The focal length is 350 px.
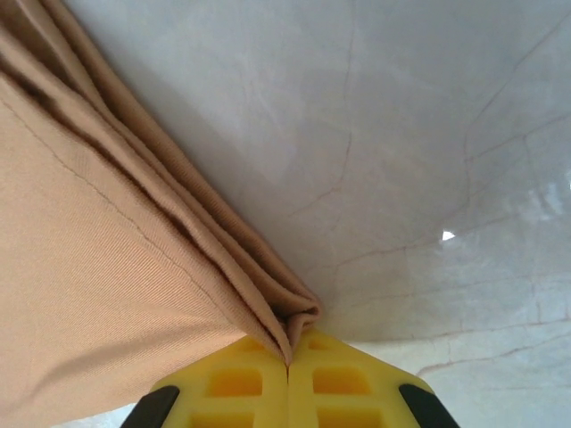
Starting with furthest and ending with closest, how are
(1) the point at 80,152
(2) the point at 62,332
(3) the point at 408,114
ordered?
(2) the point at 62,332
(1) the point at 80,152
(3) the point at 408,114

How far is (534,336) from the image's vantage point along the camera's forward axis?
0.240ft

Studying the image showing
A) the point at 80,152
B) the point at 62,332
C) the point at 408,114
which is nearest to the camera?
the point at 408,114

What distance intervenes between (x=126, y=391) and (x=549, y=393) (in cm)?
13.3

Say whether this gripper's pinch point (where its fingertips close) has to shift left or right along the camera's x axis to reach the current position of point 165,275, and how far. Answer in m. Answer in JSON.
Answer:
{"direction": "left", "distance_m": 0.031}

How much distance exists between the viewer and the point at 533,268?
0.065m

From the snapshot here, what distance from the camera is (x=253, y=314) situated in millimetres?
81

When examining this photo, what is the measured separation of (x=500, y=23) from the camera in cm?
4.7

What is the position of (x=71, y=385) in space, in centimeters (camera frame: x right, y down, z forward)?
(-8.6, 7.0, 14.2)

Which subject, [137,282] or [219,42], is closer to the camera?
[219,42]

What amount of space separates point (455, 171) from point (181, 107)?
5.2cm

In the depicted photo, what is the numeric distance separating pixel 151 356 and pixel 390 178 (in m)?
0.092

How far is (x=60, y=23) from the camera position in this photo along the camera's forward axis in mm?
67

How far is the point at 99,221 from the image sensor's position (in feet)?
0.285

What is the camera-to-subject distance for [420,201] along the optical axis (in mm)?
65

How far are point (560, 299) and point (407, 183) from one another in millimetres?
38

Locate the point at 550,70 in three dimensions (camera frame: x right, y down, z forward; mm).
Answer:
(37, -20, 48)

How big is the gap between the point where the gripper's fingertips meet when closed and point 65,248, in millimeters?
68

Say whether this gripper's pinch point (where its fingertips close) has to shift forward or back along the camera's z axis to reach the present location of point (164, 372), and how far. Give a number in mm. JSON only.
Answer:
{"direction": "forward", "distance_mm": 20}

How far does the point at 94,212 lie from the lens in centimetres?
8.6

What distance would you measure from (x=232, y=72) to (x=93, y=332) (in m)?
0.099

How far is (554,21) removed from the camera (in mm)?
45

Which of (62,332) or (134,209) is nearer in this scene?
(134,209)

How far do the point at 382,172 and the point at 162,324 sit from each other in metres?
0.074

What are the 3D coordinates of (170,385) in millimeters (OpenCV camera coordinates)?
(-20, 31, 64)

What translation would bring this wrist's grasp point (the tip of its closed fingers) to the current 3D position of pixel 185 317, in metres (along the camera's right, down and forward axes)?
(-0.027, -0.007, 0.002)

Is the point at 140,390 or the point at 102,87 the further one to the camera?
the point at 140,390
